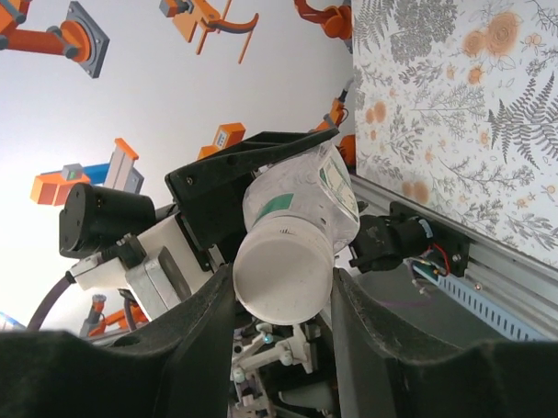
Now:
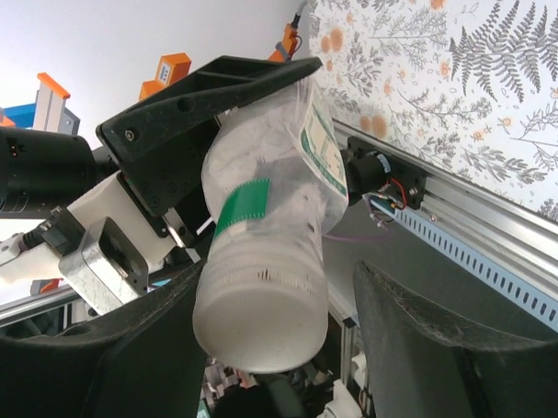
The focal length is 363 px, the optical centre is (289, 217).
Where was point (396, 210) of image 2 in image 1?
[439, 277]
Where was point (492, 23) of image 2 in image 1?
[529, 96]
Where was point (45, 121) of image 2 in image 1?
[115, 178]
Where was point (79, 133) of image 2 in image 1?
[143, 191]
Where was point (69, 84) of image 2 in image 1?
[139, 148]
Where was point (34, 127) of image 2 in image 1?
[105, 183]
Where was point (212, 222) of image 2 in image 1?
hidden
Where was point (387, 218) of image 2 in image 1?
[430, 285]
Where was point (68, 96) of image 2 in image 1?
[137, 157]
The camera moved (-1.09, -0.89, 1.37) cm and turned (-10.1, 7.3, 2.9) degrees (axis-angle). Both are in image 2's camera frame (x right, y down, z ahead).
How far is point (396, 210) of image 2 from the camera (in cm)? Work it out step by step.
Same point in image 1: (439, 277)
Lens distortion: small
Without the rotation = (439, 277) rotated by (10.1, -7.3, -2.9) degrees = (387, 205)
Parallax in x = 387 - 396 = -9 px, too small to triangulate
Estimated depth ≈ 64.1 cm
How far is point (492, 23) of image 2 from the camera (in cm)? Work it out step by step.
Same point in image 1: (529, 96)
Lens distortion: small
Without the rotation = (529, 96) rotated by (10.1, -7.3, -2.9) degrees = (475, 21)
Parallax in x = 475 - 492 = -17 px
Pixels from centre = 475 - 289 = 186 px
Depth = (focal length × move right - pixels from centre × move ahead) / parallax = (363 × (-1.09) - 186 × 1.37) / (-17) = (-395.67 - 254.82) / (-17) = -650.49 / (-17) = 38.3 cm
